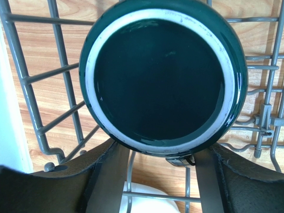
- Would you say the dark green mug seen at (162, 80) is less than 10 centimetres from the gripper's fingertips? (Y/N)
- Y
